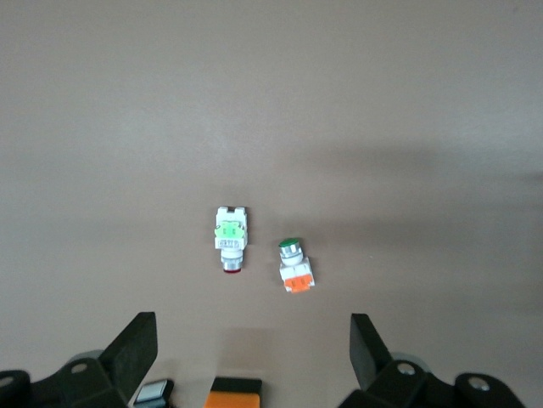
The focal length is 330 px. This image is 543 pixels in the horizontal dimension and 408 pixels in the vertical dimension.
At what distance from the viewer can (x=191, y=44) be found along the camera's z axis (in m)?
0.396

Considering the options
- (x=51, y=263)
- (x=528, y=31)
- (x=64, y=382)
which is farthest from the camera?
(x=51, y=263)

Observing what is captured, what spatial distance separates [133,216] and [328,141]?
0.905ft

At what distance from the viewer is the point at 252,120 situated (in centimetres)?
40.6

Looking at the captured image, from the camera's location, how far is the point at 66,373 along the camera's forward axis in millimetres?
101

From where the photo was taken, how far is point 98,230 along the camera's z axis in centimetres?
45.1

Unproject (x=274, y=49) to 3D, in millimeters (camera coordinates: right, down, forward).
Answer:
(0, -187, 389)

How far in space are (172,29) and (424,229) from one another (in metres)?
0.396

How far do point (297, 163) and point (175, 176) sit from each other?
159mm

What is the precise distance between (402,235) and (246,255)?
0.668 ft

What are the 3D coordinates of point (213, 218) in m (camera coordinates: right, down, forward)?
(-0.080, 0.014, 0.434)

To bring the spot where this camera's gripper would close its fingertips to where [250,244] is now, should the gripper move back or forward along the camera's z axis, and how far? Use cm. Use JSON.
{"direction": "forward", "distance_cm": 27.3}

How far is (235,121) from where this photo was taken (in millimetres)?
408

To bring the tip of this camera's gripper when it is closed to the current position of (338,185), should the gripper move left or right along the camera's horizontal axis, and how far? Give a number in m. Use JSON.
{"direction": "right", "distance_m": 0.090}

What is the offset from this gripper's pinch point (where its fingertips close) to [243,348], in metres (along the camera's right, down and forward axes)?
(-0.033, 0.139, 0.303)

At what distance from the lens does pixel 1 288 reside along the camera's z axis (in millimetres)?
481

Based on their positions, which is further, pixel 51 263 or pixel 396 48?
pixel 51 263

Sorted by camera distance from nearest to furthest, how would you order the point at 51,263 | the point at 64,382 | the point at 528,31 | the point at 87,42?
the point at 64,382 < the point at 528,31 < the point at 87,42 < the point at 51,263

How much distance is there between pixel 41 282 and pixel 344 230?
1.444 feet

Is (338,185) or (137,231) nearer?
(338,185)

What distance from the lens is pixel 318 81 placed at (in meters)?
0.391

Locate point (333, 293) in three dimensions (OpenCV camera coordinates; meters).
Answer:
(0.079, 0.115, 0.440)

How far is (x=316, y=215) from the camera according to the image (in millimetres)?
422

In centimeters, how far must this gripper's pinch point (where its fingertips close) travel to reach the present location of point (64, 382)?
8.6

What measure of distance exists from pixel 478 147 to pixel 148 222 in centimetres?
42.7

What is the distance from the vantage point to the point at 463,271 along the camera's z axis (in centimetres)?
41.9

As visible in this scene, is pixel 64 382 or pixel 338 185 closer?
pixel 64 382
